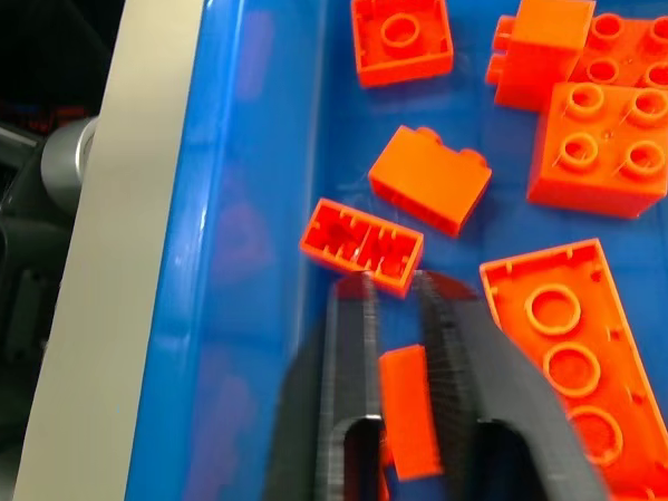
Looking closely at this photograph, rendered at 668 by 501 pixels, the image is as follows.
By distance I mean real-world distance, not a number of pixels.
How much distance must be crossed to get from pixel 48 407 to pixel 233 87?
138mm

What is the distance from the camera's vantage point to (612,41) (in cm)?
14.1

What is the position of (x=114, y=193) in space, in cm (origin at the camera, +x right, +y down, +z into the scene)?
(-9.1, -2.4, 17.9)

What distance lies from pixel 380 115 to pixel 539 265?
0.078 meters

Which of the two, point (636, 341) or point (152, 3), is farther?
point (152, 3)

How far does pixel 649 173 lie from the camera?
0.120 metres

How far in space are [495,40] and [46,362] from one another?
0.198 metres

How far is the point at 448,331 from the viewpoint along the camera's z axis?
0.235ft

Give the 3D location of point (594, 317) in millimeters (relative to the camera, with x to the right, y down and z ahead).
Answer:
(69, 18, 116)

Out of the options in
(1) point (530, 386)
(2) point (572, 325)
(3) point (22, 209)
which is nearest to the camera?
(1) point (530, 386)

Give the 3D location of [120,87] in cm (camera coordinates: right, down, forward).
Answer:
(-9.6, -7.3, 19.5)

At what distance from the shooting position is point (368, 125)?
161 millimetres

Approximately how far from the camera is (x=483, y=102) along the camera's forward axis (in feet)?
0.517

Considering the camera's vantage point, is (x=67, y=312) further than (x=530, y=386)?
Yes

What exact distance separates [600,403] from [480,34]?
0.132 meters

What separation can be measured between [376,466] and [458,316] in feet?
0.090

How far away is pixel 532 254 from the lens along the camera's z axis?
0.121 meters

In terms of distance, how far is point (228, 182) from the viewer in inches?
3.70

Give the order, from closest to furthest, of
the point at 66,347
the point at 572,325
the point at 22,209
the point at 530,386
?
the point at 530,386, the point at 572,325, the point at 66,347, the point at 22,209

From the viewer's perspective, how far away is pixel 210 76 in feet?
0.320

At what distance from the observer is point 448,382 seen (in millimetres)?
69

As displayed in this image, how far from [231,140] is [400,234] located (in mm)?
56
